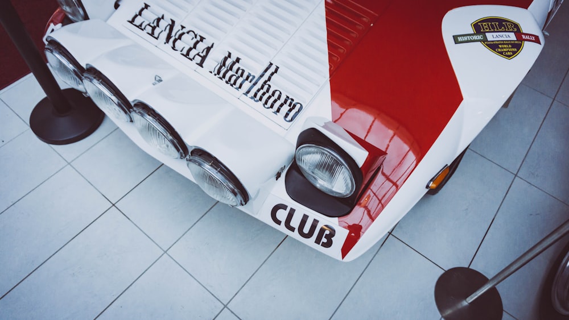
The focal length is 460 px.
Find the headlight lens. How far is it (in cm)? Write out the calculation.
Position in the image: (216, 178)
Endpoints: (190, 154), (244, 204)
Span in the image = √((244 − 190)² + (204 − 154)²) = 74 px
Real span ≈ 19.1 cm
Distance from the camera = focal length × real span ÷ span in the image = 460 × 19.1 ÷ 74 = 118.7 cm
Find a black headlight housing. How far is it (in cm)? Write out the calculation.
Position in the image: (312, 191)
Endpoints: (306, 129), (335, 216)
Span in the image = √((335 − 306)² + (216 − 129)²) = 92 px
Real span ≈ 25.0 cm
Distance from the camera = focal length × real span ÷ span in the image = 460 × 25.0 ÷ 92 = 125.0 cm
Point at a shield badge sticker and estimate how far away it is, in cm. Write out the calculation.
Position in the image: (498, 36)
Endpoints: (453, 36), (540, 41)
Span in the image = √((540 − 453)² + (41 − 36)²) = 87 px
Real span ≈ 25.7 cm
Distance from the camera = focal length × real span ÷ span in the image = 460 × 25.7 ÷ 87 = 135.9 cm
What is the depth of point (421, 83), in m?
1.293
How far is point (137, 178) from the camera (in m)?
1.750
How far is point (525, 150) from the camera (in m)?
1.900
